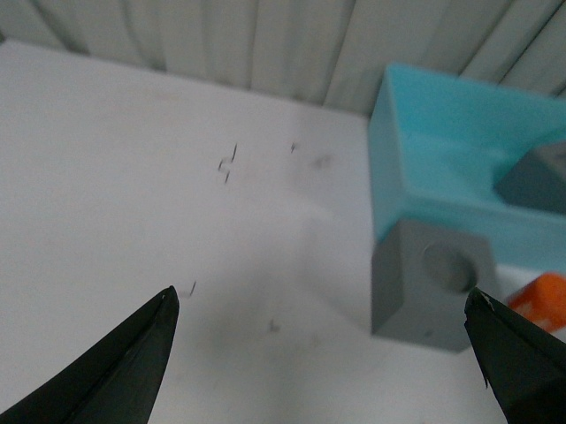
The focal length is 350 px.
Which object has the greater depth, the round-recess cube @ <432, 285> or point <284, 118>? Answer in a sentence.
That would be point <284, 118>.
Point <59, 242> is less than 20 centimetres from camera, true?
No
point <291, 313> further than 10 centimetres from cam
Yes
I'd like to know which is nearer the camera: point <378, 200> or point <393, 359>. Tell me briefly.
Point <393, 359>.
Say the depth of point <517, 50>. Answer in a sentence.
Its depth is about 45.5 centimetres.
